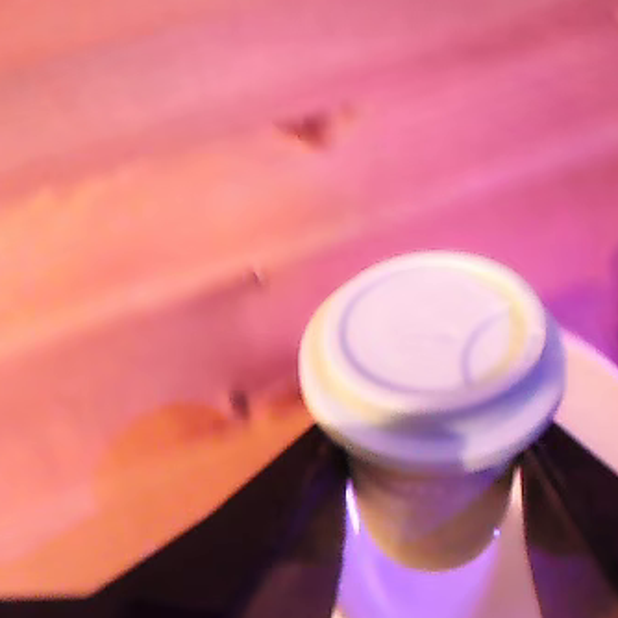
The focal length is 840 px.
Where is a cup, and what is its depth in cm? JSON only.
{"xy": [433, 354], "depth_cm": 10.1}
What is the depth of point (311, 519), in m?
0.104
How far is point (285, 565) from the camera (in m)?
0.094
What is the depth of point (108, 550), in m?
0.231
